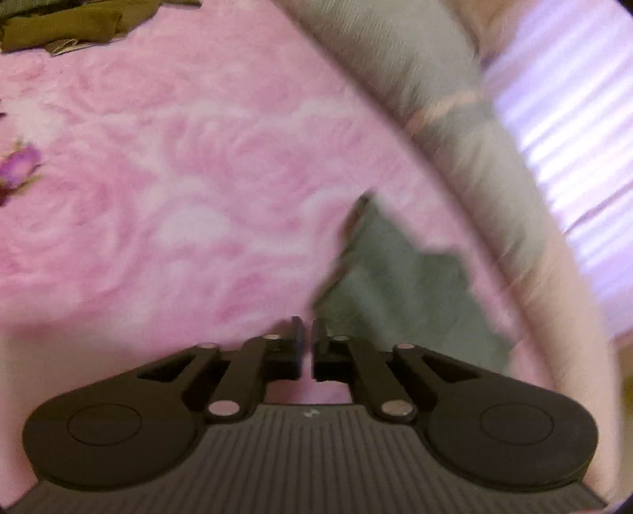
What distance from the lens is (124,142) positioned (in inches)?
5.36

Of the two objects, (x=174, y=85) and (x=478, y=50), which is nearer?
(x=174, y=85)

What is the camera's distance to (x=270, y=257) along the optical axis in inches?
6.35

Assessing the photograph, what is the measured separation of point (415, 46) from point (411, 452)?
0.498 meters

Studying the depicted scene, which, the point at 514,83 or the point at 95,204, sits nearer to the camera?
the point at 95,204

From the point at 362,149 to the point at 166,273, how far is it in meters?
0.228

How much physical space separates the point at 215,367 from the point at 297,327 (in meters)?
0.046

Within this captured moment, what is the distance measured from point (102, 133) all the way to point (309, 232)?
145 mm

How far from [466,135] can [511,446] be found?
40.9 cm

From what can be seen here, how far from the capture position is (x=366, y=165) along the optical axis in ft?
0.892

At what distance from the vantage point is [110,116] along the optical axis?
0.447ft

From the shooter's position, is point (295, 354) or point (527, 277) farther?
point (527, 277)

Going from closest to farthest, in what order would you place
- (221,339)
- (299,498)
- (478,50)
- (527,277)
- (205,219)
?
(299,498) < (221,339) < (205,219) < (527,277) < (478,50)

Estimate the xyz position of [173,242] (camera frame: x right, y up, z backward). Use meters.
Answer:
(-0.066, 0.005, -0.132)

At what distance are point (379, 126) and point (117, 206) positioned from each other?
31.3cm

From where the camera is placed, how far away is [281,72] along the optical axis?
0.273 m

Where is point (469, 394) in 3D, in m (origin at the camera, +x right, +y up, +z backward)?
(0.040, -0.036, -0.061)

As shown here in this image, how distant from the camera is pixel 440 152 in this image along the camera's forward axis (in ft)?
1.220

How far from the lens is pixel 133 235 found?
0.120 m

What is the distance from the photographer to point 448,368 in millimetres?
78

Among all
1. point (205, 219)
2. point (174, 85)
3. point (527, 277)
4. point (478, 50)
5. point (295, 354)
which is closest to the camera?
point (295, 354)

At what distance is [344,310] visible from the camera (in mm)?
171

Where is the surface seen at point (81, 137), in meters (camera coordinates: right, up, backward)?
(-0.129, 0.065, -0.120)
